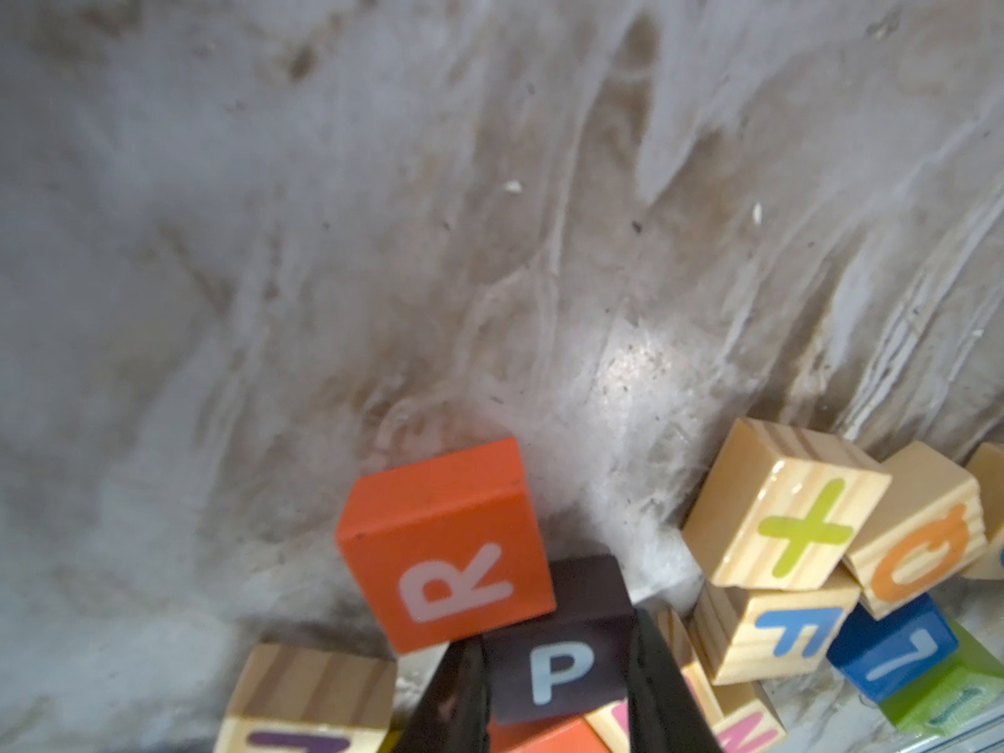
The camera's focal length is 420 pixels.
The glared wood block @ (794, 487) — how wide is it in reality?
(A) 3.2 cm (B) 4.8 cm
(A) 3.2 cm

